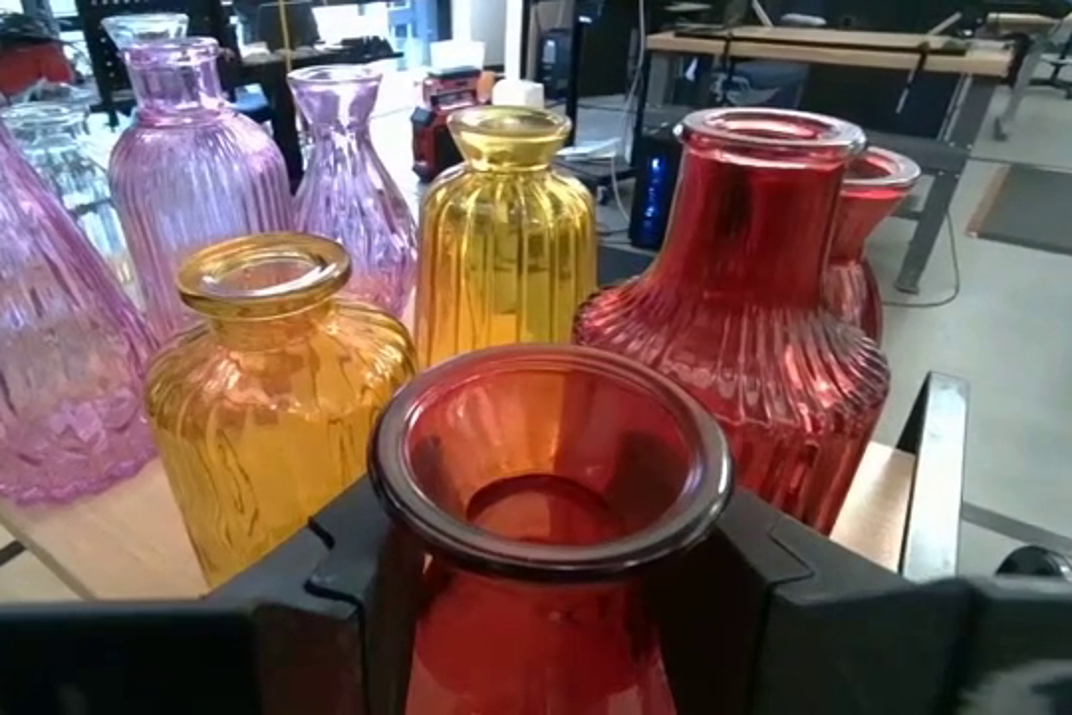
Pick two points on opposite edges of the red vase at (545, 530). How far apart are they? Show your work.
True span ≈ 3.2 cm
Edges: (407, 530), (707, 530)
Span in the image = 707 − 407 = 300 px
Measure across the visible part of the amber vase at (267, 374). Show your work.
True span ≈ 5.4 cm
Edges: (163, 456), (359, 304)
Span in the image = √((359 − 163)² + (456 − 304)²) = 248 px
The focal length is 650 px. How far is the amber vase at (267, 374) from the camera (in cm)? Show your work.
Depth = focal length × true span ÷ span in the image = 650 × 5.4 ÷ 248 = 14.2 cm
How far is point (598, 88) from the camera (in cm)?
351.0
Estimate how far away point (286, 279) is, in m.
0.13
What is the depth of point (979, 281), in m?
2.63
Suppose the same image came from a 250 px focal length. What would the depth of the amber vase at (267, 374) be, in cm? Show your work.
Depth = focal length × true span ÷ span in the image = 250 × 5.4 ÷ 248 = 5.4 cm
